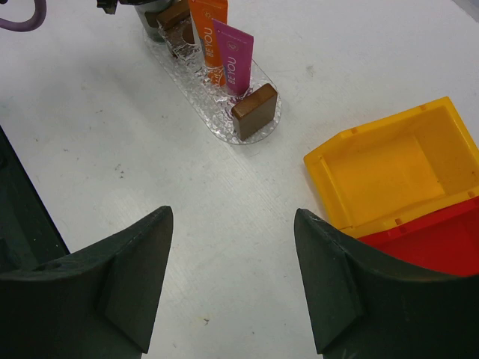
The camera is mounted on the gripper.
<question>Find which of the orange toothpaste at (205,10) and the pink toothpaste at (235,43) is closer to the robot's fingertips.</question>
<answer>Of the orange toothpaste at (205,10) and the pink toothpaste at (235,43), the fingers are closer to the pink toothpaste.</answer>
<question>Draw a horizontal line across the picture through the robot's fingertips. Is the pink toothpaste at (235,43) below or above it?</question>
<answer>In the picture, the pink toothpaste at (235,43) is above the robot's fingertips.</answer>
